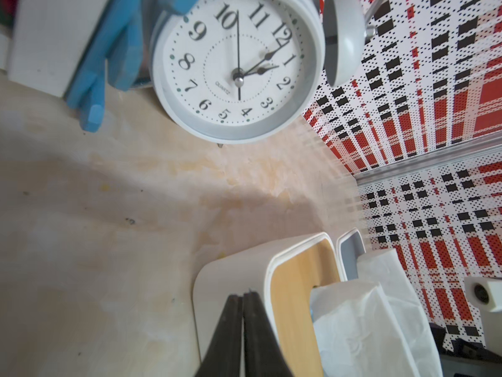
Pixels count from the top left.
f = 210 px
Lining up with the clock at [237, 55] — what's the left/right and up/down move for the gripper?
=> left 0.3 cm; up 9.6 cm
How far must the end effector move forward until its tips are level with the clock at [237, 55]?
=> 8.2 cm
